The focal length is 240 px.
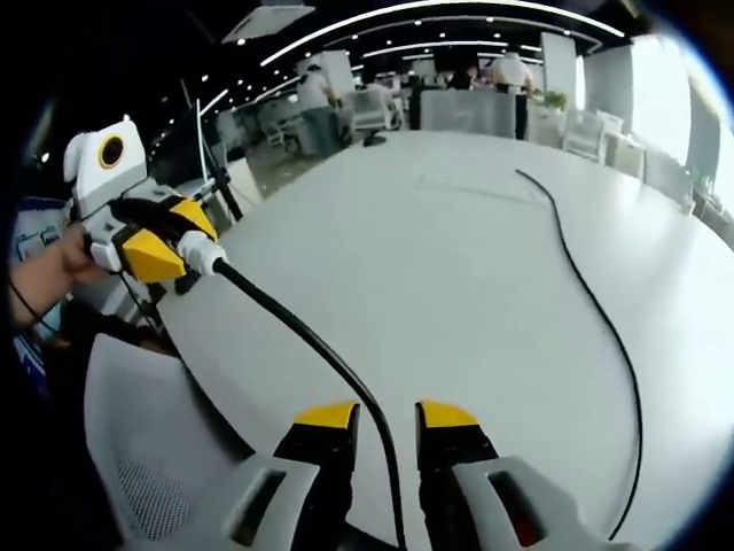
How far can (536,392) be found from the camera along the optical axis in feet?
0.606

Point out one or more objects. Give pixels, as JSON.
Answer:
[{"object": "cable", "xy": [311, 338]}]

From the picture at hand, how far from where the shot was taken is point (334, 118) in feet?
9.551

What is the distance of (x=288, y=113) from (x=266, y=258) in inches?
199.27

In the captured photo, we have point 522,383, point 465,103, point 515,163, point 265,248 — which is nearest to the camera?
point 522,383

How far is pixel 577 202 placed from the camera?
0.392 metres

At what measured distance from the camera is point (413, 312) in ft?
0.922

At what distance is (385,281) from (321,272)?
0.341 feet

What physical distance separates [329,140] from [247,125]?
2.587 meters

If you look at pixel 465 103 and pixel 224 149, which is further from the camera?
pixel 224 149

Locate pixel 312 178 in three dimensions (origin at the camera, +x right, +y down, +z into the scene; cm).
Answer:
(-20.7, -33.8, 69.3)

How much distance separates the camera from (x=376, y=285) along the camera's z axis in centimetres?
32.2

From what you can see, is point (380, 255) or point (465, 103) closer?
point (380, 255)

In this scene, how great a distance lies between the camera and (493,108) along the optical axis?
75.5 cm

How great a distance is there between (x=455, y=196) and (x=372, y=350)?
361 millimetres

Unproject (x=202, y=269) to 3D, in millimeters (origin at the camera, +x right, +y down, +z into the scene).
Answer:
(-91, -9, 101)

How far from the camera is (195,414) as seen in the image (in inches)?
8.56

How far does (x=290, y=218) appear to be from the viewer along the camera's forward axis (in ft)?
1.696
